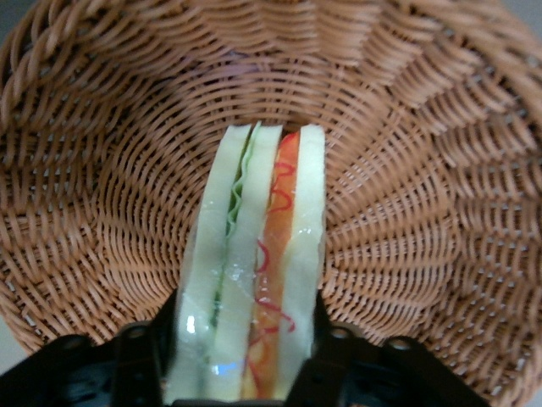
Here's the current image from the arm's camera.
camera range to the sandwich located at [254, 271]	5 in.
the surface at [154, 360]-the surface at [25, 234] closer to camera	The surface at [154, 360].
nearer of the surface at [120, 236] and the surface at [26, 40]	The surface at [26, 40].
